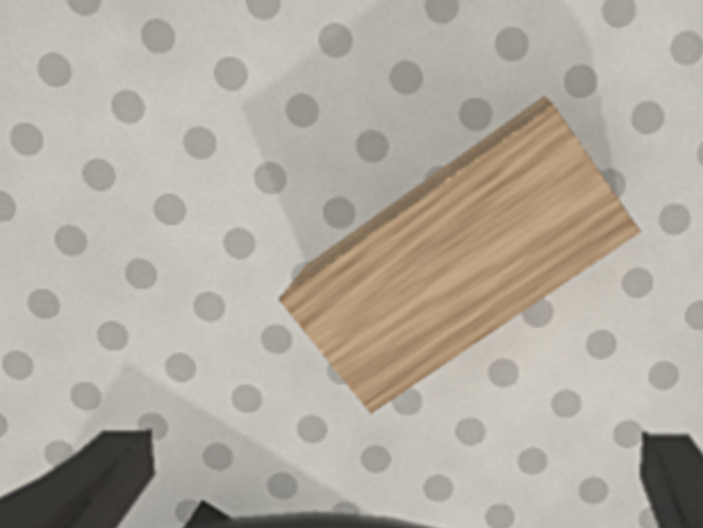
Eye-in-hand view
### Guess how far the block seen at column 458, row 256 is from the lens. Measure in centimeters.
About 20.5 cm from the camera.

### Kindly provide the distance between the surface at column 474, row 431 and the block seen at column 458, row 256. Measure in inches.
Just about 2.9 in.

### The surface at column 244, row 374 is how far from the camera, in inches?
It's roughly 10.2 in from the lens.

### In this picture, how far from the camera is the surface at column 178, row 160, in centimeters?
That's 24.5 cm.

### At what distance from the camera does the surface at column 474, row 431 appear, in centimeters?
About 25.3 cm from the camera.

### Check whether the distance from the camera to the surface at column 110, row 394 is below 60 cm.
Yes

